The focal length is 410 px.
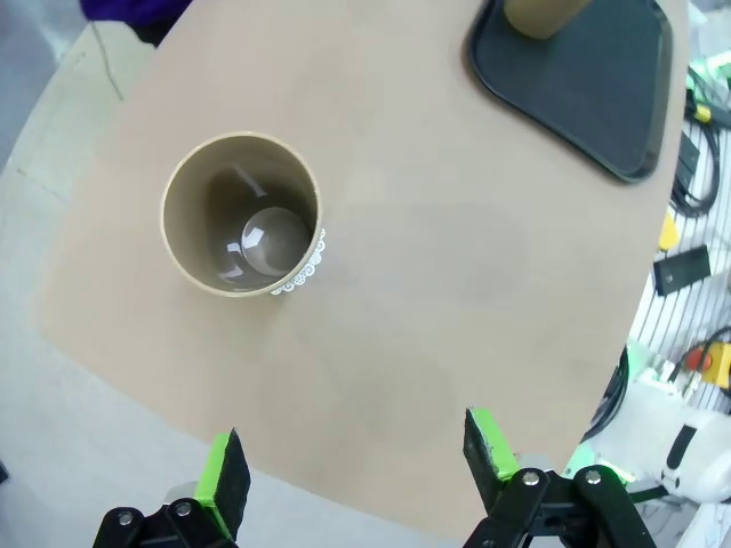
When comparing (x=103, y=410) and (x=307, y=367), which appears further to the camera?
(x=103, y=410)

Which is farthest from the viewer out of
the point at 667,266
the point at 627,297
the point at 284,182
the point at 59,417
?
the point at 59,417

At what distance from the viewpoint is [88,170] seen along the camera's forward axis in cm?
33.2

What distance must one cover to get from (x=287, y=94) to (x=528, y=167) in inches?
9.59

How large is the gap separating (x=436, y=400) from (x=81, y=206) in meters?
0.386

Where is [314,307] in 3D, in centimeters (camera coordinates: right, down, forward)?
(-3.8, 2.2, 35.6)

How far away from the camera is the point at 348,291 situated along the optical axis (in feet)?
1.179

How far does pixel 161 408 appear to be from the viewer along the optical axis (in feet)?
1.122

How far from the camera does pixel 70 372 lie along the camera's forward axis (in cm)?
108.0

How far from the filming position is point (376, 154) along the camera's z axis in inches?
14.24

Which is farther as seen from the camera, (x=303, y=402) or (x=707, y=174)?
(x=707, y=174)

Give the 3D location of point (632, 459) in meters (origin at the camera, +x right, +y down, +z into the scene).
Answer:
(0.372, 0.240, 0.440)

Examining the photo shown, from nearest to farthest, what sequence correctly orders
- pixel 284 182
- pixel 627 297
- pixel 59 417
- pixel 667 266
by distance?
pixel 284 182
pixel 627 297
pixel 667 266
pixel 59 417

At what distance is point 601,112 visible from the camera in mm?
384

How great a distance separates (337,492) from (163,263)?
0.266 m

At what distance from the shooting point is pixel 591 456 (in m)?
0.509

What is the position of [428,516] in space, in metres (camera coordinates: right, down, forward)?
(0.071, 0.237, 0.370)

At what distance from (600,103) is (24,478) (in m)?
1.900

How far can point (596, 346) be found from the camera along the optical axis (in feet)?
1.273

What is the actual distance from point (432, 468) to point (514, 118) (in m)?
0.357

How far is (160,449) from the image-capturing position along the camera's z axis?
1.111m

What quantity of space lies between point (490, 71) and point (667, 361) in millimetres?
553

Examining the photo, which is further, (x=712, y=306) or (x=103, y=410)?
(x=103, y=410)
